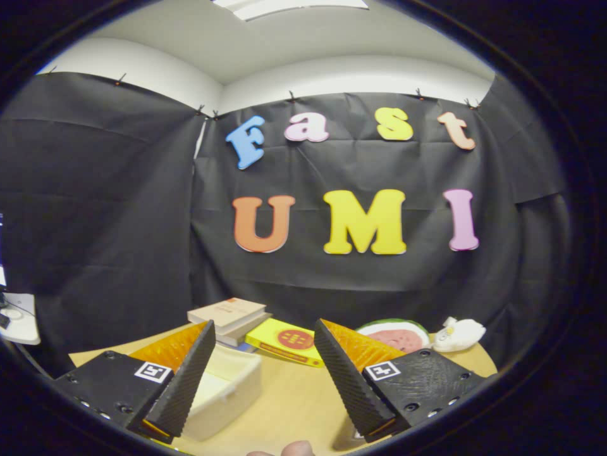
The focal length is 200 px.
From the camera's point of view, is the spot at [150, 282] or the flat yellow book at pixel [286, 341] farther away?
the spot at [150, 282]
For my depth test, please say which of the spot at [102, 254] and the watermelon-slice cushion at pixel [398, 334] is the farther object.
the spot at [102, 254]
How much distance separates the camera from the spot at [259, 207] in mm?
1030 millimetres
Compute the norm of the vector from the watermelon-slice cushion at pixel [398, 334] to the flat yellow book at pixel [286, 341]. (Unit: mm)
351 millimetres
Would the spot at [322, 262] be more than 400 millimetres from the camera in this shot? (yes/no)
yes
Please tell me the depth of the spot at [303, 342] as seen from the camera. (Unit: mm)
555 millimetres
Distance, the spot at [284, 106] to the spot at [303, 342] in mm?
1413 millimetres
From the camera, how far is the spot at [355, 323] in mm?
812 millimetres
